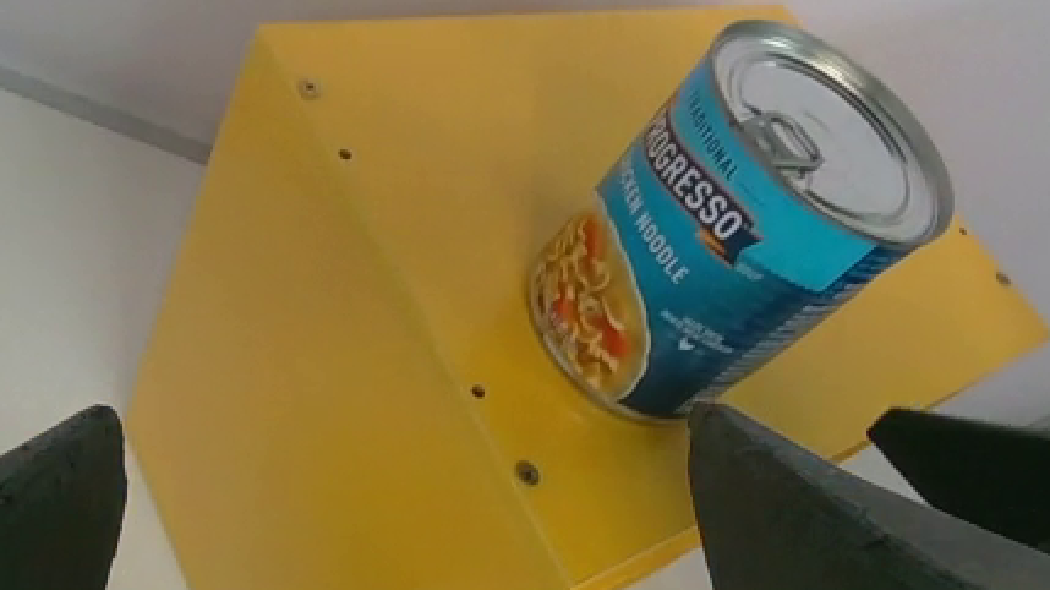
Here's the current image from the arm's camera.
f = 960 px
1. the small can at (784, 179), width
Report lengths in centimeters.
7.6 cm
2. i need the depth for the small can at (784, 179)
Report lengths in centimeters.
25.2 cm
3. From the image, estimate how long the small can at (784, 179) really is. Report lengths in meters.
0.135 m
